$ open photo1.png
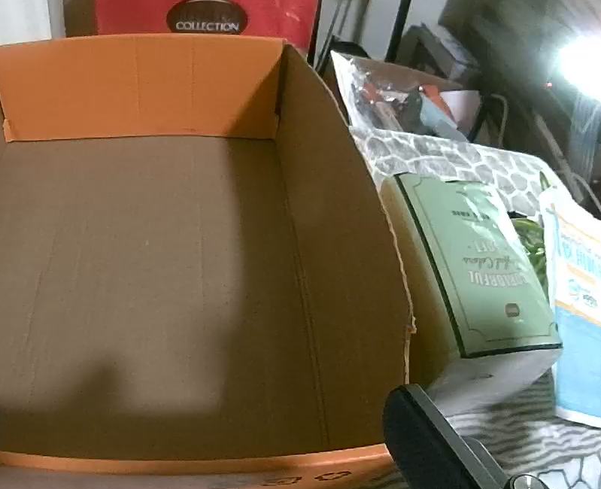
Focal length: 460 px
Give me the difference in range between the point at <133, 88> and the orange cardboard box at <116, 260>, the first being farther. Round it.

Roughly 2 inches.

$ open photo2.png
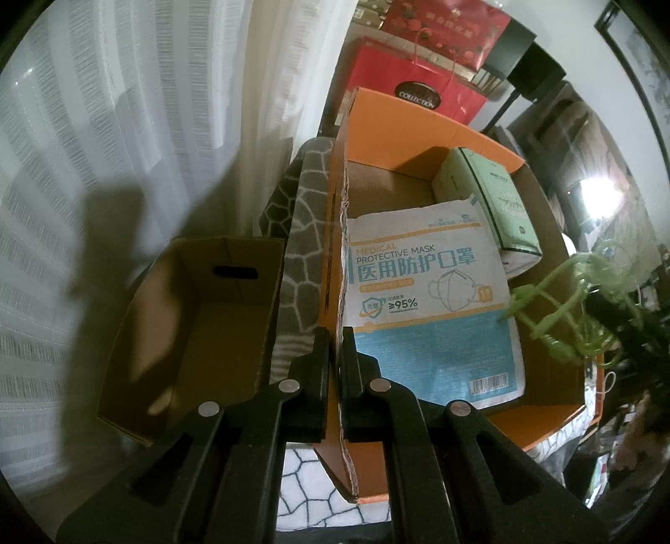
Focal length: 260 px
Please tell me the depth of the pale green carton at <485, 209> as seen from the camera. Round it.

Roughly 8 inches.

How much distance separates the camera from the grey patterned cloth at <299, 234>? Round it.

Roughly 9 inches.

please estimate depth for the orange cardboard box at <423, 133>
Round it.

Roughly 9 inches.

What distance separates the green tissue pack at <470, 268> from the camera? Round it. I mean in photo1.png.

Roughly 9 inches.

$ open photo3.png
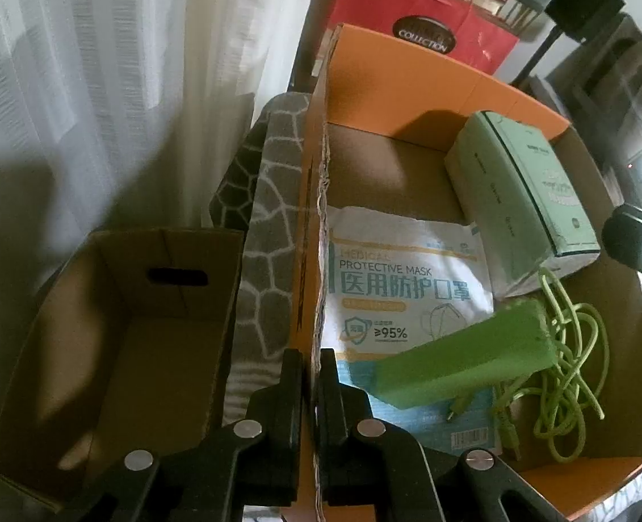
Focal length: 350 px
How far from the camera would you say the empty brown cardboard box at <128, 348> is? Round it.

Roughly 16 inches.

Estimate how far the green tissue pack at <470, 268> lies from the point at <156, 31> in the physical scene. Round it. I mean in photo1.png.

Roughly 23 inches.

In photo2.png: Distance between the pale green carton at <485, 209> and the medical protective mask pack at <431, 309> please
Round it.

Roughly 4 inches.

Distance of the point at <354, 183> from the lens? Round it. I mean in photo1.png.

Roughly 10 inches.

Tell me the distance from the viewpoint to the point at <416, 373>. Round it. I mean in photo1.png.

Roughly 9 inches.

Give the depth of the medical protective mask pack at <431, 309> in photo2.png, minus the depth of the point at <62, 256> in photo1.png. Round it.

-3 inches.

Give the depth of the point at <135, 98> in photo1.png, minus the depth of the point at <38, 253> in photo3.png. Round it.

3 inches.

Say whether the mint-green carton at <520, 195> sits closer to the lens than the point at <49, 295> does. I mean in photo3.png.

Yep.

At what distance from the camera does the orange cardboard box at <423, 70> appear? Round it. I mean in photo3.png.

Roughly 9 inches.

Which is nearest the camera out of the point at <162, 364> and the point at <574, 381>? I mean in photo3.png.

The point at <574, 381>.

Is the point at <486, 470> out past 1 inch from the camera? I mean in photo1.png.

Yep.

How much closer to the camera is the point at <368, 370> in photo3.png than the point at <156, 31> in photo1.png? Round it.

16 inches.

